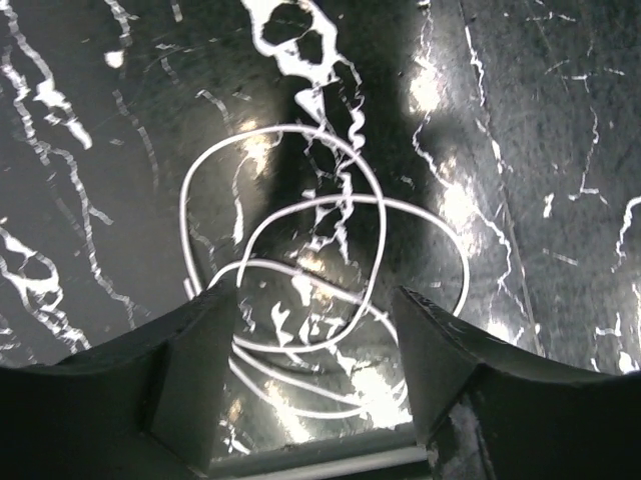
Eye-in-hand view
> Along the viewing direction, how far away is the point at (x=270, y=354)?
The depth of the point at (x=270, y=354) is 7.2 inches.
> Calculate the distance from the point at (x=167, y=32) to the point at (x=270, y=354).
A straight line from the point at (x=167, y=32) to the point at (x=270, y=354) would be 5.4 inches long.
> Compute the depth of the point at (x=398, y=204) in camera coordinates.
Along the camera's viewing axis, the point at (x=398, y=204) is 5.8 inches out.
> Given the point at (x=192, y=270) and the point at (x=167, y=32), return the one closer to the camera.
Looking at the point at (x=192, y=270) and the point at (x=167, y=32), what sits nearer the lens is the point at (x=167, y=32).
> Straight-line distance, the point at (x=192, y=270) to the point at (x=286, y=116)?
The distance separating the point at (x=192, y=270) and the point at (x=286, y=116) is roughly 3.1 inches.
